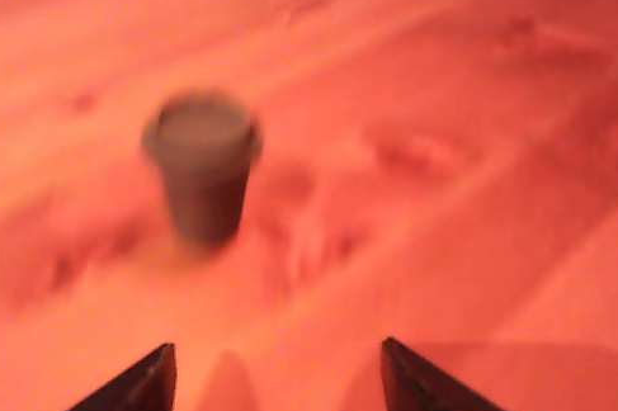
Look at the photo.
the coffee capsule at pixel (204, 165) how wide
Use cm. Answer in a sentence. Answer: From the image, the width of the coffee capsule at pixel (204, 165) is estimated at 3.2cm.
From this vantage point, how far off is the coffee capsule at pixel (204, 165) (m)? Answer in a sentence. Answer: The camera is separated from the coffee capsule at pixel (204, 165) by 0.163m.
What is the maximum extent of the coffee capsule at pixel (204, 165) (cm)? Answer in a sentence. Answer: In real life, the coffee capsule at pixel (204, 165) is about 4.6cm long.
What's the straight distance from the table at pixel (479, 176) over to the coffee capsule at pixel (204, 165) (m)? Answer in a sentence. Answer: The direct distance between the table at pixel (479, 176) and the coffee capsule at pixel (204, 165) works out to 0.113m.
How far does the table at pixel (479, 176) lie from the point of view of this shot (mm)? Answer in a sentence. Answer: The table at pixel (479, 176) has a depth from the camera of 217mm.
